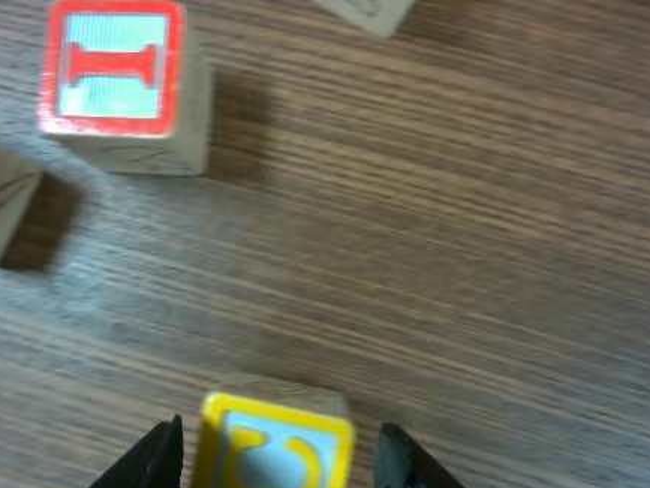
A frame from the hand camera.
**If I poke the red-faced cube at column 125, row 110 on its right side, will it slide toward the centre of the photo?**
No.

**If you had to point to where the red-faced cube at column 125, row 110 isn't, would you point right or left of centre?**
Right.

